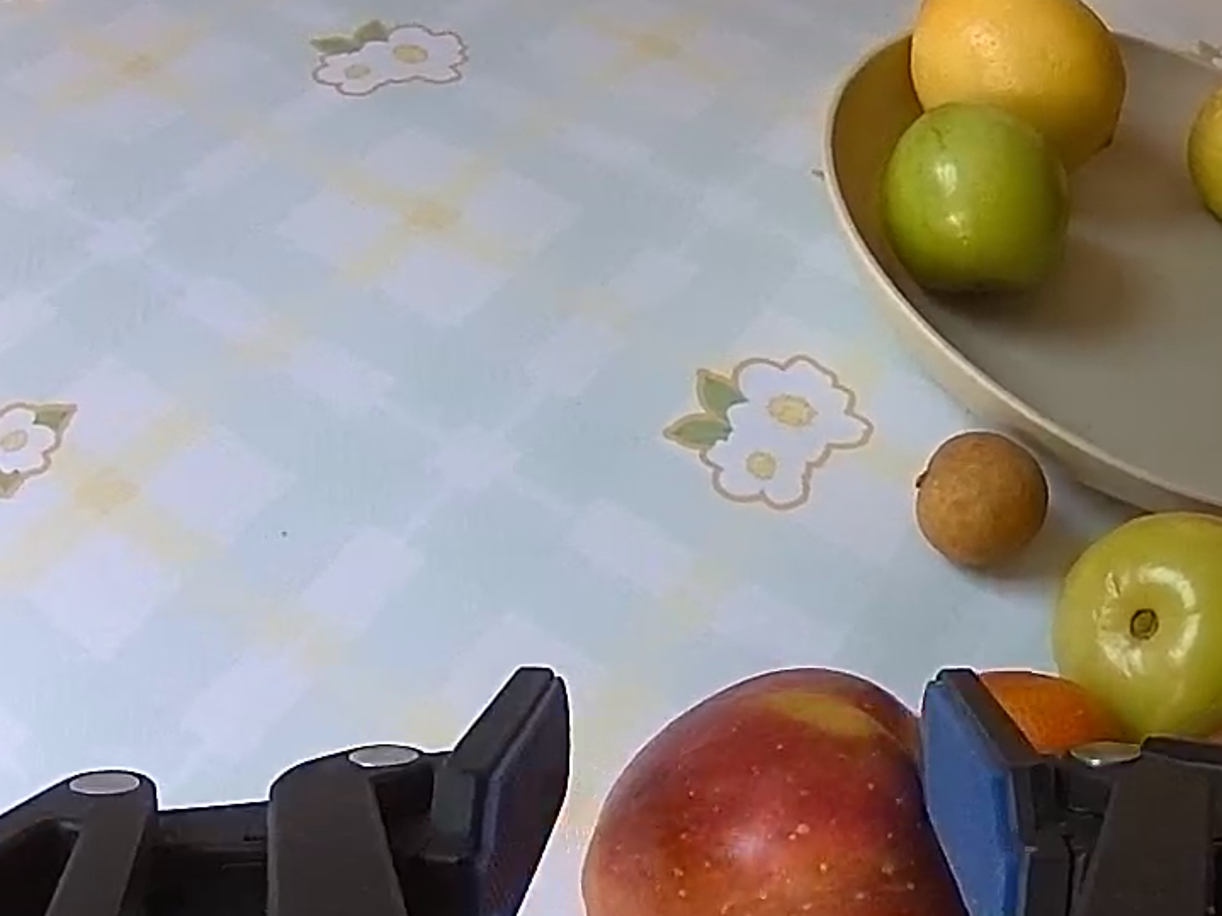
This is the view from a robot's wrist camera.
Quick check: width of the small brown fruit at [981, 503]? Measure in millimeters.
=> 26 mm
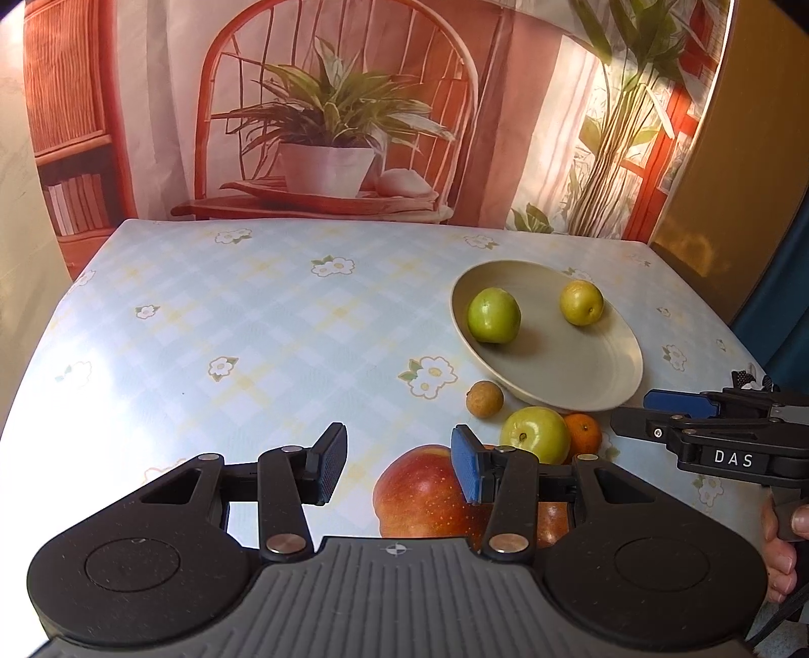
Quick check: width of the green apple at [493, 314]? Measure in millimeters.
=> 46 mm
